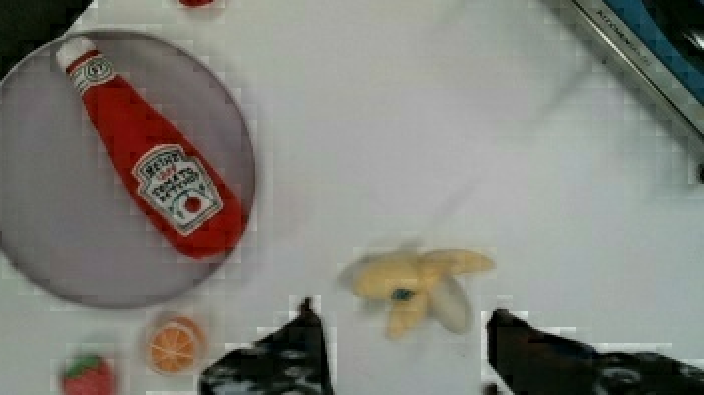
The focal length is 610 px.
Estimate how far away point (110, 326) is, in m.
0.58
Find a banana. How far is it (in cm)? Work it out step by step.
Pixel: (415, 282)
Endpoints: (415, 246), (421, 319)
Apparent span = sqrt((421 - 415)^2 + (319 - 246)^2) = 73 px
Physical span ≈ 6.9 cm
Depth = focal length * physical span / apparent span = 610 * 6.9 / 73 = 57.7 cm
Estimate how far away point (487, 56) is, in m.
0.59
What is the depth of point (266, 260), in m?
0.58
